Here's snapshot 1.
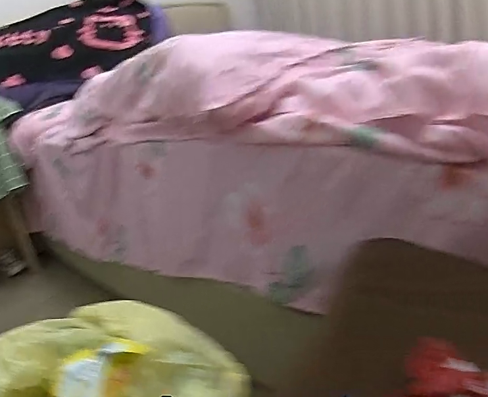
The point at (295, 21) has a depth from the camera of two thousand five hundred eleven millimetres.
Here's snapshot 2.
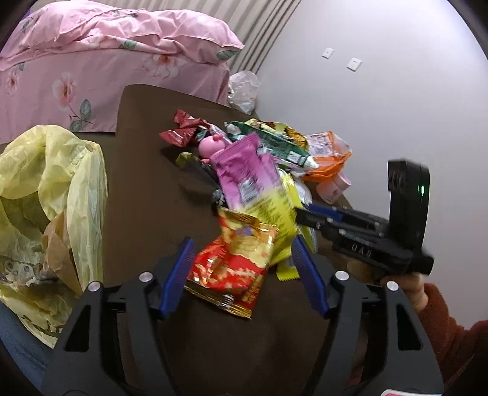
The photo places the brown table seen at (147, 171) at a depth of one hundred eighty-five millimetres.
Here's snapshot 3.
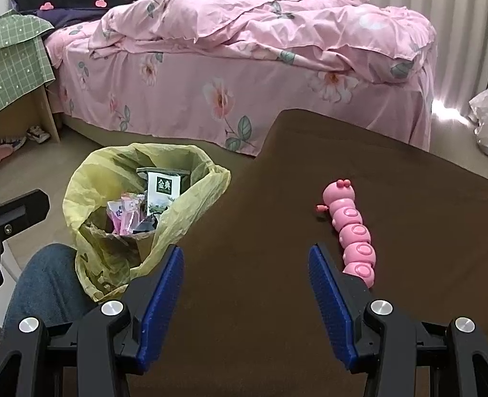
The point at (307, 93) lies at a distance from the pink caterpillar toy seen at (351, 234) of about four hundred seven millimetres.
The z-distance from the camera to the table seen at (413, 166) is four hundred twenty-three millimetres.
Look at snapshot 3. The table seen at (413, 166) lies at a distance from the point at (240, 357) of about three hundred ninety millimetres.
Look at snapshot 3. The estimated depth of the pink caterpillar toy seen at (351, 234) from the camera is two hundred eighty-three millimetres.
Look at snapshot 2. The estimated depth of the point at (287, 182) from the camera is two hundred twenty millimetres.
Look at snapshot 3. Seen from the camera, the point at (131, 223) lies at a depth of four hundred seven millimetres.
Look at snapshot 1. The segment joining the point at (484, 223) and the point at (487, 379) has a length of two hundred thirty-nine millimetres.
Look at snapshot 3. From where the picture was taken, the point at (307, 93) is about five hundred ninety-six millimetres away.
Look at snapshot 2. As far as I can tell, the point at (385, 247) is one hundred twenty-three millimetres from the camera.
